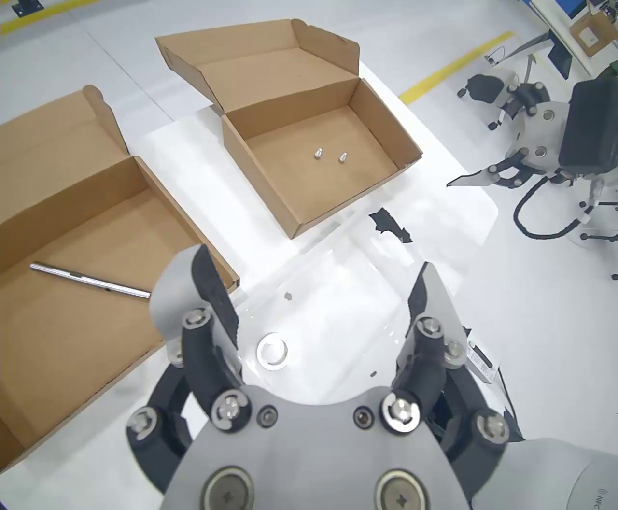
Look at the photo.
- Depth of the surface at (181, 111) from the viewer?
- Roughly 41 inches.
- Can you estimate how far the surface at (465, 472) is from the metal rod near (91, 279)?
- About 16 inches apart.
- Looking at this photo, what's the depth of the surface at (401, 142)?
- Looks like 19 inches.
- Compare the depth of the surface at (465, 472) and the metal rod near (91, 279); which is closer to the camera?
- The surface at (465, 472), it seems.
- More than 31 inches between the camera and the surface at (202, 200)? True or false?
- false
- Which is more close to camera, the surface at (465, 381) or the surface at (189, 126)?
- It looks like the surface at (465, 381) is nearer.
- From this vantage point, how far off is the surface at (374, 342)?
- 16 inches from the camera.
